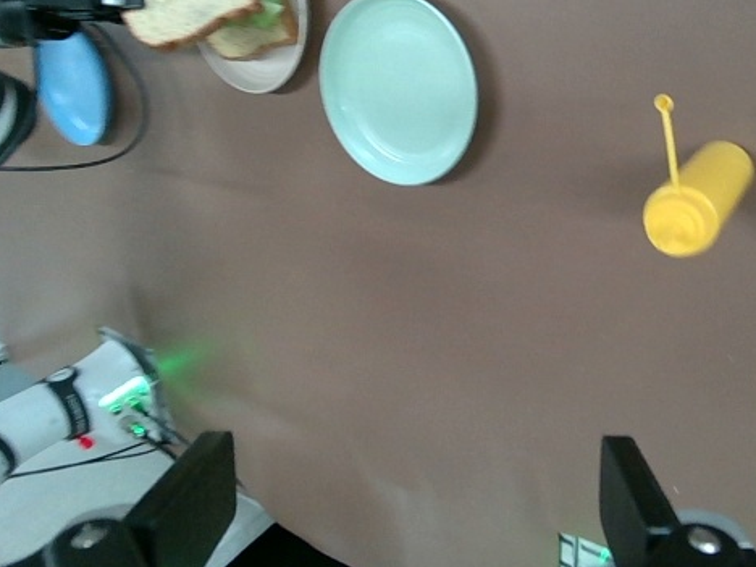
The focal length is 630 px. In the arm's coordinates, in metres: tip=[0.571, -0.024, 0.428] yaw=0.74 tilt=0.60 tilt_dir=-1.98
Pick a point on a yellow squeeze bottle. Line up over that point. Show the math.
Yellow squeeze bottle: pixel (688, 210)
Spot straight below the gripper: (710, 154)
Offset right in the picture ≈ 0.007 m (measured parallel to the ground, though from here the point appears left of the landing spot)
Offset up in the picture ≈ -0.016 m
Picture right, in the arm's axes = (cos(yaw), sin(yaw)) = (cos(0.74), sin(0.74)) = (0.738, 0.674)
Picture up, in the arm's axes = (-sin(yaw), cos(yaw)) = (-0.674, 0.738)
Move = offset right × picture right + offset up × picture up = 0.007 × (0.738, 0.674) + (-0.016) × (-0.674, 0.738) = (0.016, -0.007) m
New position = tip + move = (0.571, -0.024) + (0.016, -0.007) = (0.587, -0.031) m
Length of the move = √(0.016² + (-0.007)²) = 0.017 m
Lined up to begin with (within 0.02 m)? 0.017 < 0.02, so yes
